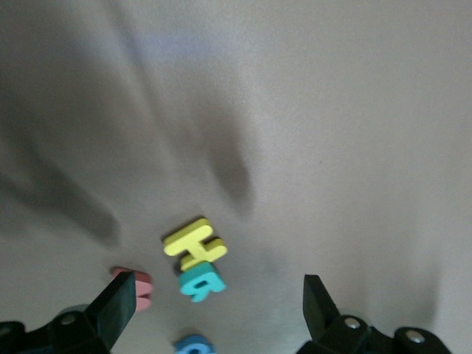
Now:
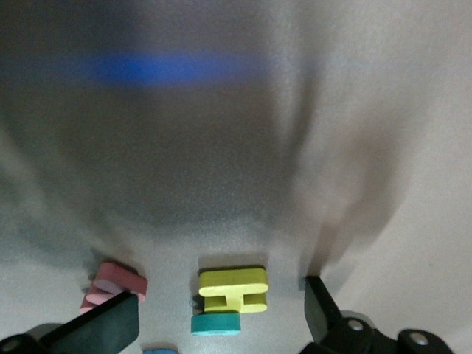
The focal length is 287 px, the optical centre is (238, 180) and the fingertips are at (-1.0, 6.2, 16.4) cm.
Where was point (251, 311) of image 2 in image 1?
[217, 256]
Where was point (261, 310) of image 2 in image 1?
[223, 252]
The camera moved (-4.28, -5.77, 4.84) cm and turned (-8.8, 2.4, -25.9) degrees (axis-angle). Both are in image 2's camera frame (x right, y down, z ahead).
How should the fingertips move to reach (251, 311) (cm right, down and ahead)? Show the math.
Match in image 1: (217, 256)
Lens distortion: small
Corrected for the turn = (217, 256) rotated by (8.8, -2.4, 25.9) degrees = (185, 193)
Shift in y = 193 − 311 = -118 px
Pixels from centre = 193 − 180 = 13 px
Depth = (focal length × move down − pixels from centre × move ahead) / shift = (287 × (-5.77) − 13 × 4.84) / (-118) = (-1655.99 − 62.92) / (-118) = -1718.91 / (-118) = 14.6 cm
Right of the camera = (x − centre x) × depth / focal length = (251 − 238) × 14.6 / 287 = 0.7 cm
Down from the camera = (y − centre y) × depth / focal length = (311 − 180) × 14.6 / 287 = 6.7 cm
From the fingertips = (right, down, depth) − fingertips = (0.7, 6.7, 14.6) − (-1.0, 6.2, 16.4) = (1.7, 0.5, -1.8) cm
Between the fingers? yes
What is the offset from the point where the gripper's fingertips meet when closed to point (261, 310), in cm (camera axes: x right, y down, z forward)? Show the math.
Match in image 1: (223, 252)
Lens distortion: small
Corrected for the turn = (223, 252) rotated by (8.8, -2.4, 25.9) degrees = (192, 192)
Shift in y = 192 − 310 = -118 px
Pixels from centre = 192 − 180 = 12 px
Depth = (focal length × move down − pixels from centre × move ahead) / shift = (287 × (-5.77) − 12 × 4.84) / (-118) = (-1655.99 − 58.08) / (-118) = -1714.07 / (-118) = 14.5 cm
Right of the camera = (x − centre x) × depth / focal length = (261 − 238) × 14.5 / 287 = 1.2 cm
Down from the camera = (y − centre y) × depth / focal length = (310 − 180) × 14.5 / 287 = 6.6 cm
From the fingertips = (right, down, depth) − fingertips = (1.2, 6.6, 14.5) − (-1.0, 6.2, 16.4) = (2.2, 0.4, -1.9) cm
Between the fingers? maybe
